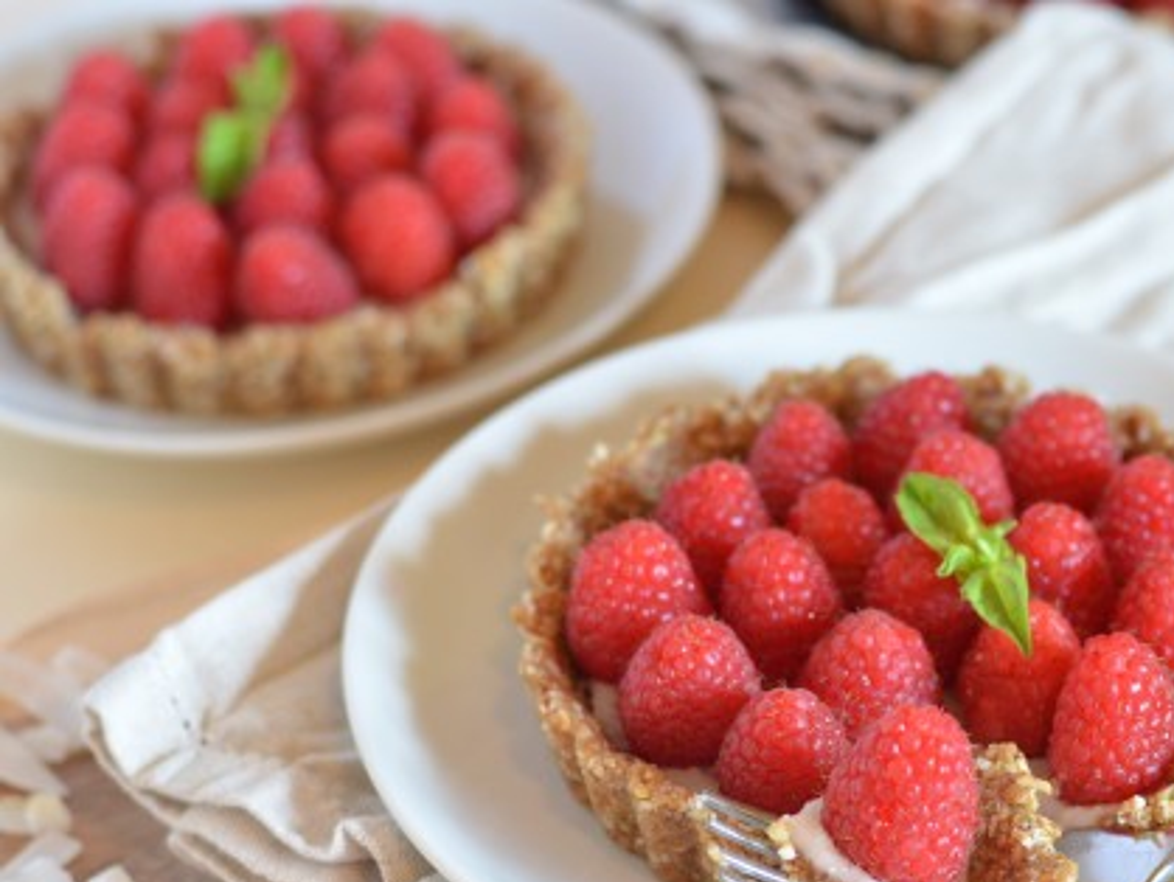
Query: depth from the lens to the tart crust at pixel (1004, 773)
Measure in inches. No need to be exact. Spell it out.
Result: Sixteen inches.
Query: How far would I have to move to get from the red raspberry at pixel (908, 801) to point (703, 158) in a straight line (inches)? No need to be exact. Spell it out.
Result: Nine inches.
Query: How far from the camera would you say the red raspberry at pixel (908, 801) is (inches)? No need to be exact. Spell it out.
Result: Sixteen inches.
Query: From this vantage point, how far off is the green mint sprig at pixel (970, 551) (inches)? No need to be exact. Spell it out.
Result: Seventeen inches.
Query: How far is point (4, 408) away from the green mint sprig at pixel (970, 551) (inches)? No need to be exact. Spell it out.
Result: Eight inches.
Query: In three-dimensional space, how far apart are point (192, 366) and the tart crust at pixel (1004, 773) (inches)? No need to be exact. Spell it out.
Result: Seven inches.
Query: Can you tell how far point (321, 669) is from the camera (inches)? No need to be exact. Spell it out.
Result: Nineteen inches.
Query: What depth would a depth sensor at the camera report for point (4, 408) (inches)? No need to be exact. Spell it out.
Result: Twenty-one inches.
